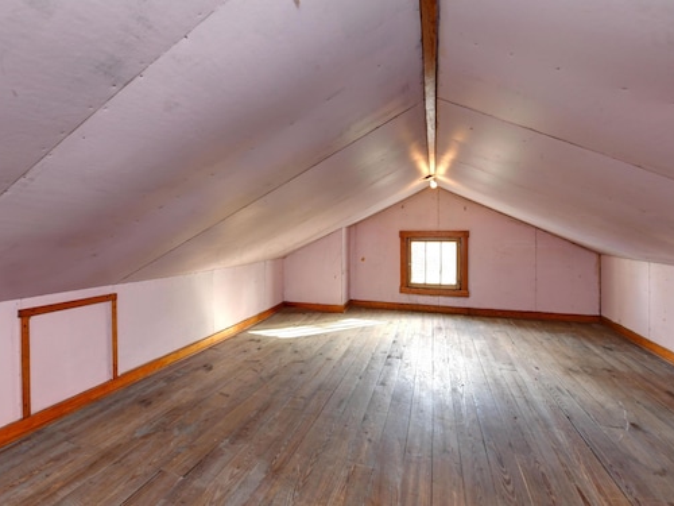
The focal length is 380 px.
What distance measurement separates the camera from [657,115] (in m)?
1.37

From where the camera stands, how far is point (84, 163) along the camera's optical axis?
4.18 ft

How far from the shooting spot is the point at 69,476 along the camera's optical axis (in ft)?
6.16

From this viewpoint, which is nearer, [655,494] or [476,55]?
[476,55]

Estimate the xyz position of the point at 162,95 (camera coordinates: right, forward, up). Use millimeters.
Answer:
(-557, 1174, 502)

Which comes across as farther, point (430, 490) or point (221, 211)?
point (221, 211)

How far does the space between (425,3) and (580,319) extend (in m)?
5.89

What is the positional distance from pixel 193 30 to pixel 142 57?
0.52 feet

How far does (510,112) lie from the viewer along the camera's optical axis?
6.35ft

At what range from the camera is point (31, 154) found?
109 cm

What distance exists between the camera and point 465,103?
84.1 inches

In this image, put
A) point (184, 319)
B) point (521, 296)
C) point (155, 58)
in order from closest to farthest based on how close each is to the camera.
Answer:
point (155, 58), point (184, 319), point (521, 296)

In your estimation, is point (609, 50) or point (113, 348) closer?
point (609, 50)

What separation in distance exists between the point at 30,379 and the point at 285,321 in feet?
11.7

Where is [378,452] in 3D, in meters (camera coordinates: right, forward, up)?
(0.23, 2.27, -1.16)

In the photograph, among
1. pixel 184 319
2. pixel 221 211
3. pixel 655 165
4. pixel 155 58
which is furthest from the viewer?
pixel 184 319

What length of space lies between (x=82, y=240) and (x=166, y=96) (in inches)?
45.7

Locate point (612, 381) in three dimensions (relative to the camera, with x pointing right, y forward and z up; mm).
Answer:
(2360, 3575, -1107)

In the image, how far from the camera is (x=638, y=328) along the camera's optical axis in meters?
4.84

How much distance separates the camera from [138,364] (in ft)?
10.7

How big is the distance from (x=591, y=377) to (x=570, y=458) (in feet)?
5.46

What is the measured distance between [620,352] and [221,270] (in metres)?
4.54

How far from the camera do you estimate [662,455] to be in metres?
2.37
